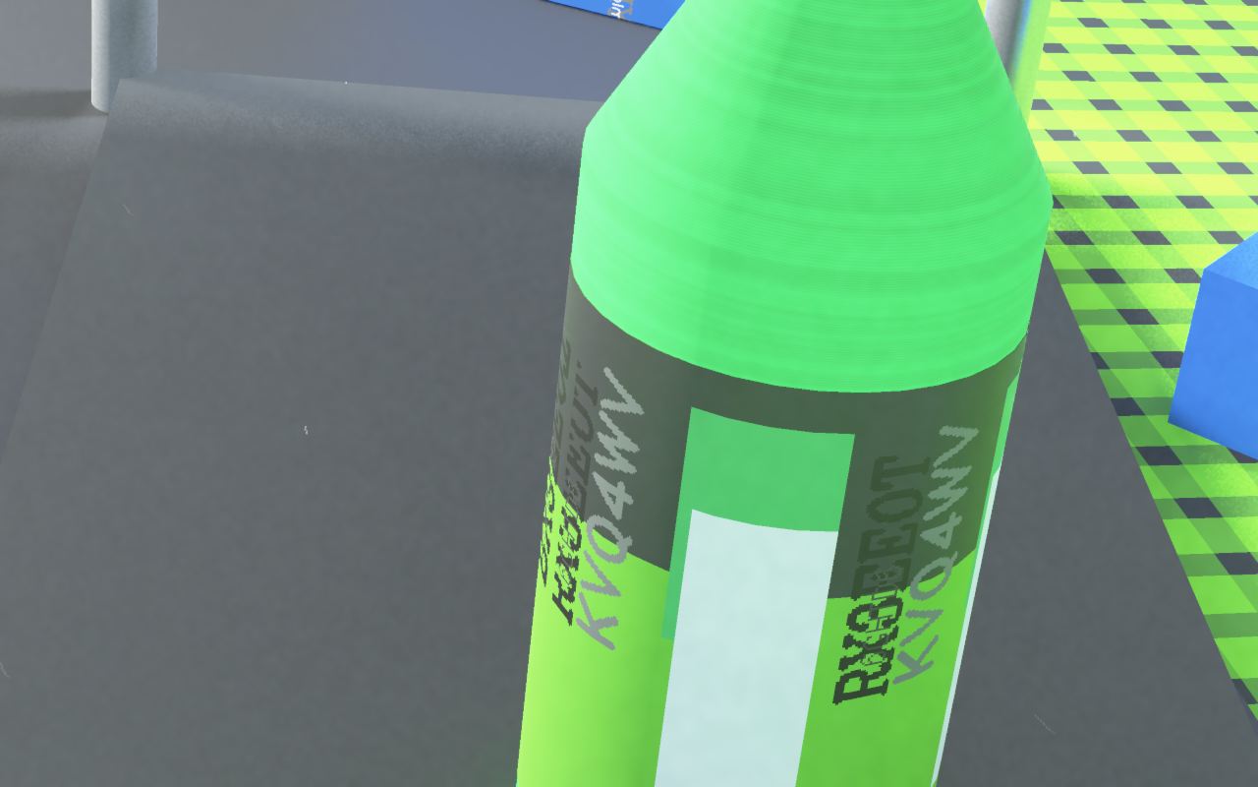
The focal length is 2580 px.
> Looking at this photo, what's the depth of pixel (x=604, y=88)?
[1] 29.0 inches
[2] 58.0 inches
[1] 29.0 inches
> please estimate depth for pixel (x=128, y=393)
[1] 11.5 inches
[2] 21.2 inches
[2] 21.2 inches
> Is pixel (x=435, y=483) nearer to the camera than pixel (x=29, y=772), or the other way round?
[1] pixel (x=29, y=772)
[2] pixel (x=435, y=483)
[1] pixel (x=29, y=772)
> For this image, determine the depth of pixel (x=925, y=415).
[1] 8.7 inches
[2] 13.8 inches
[2] 13.8 inches
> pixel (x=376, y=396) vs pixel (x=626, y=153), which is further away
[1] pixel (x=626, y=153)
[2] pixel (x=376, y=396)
[2] pixel (x=376, y=396)
